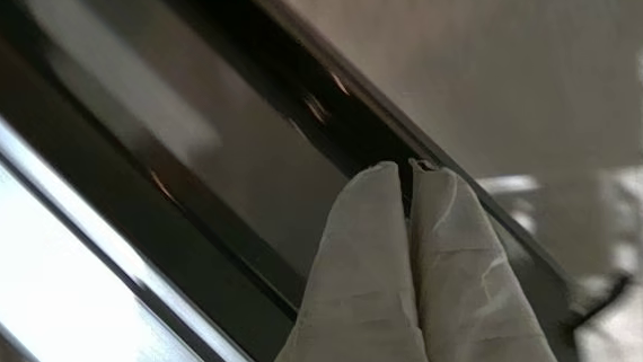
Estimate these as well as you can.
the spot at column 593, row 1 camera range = 34.3 cm
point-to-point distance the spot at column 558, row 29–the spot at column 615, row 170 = 7.5 cm
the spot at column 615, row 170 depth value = 35.7 cm
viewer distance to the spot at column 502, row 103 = 36.5 cm
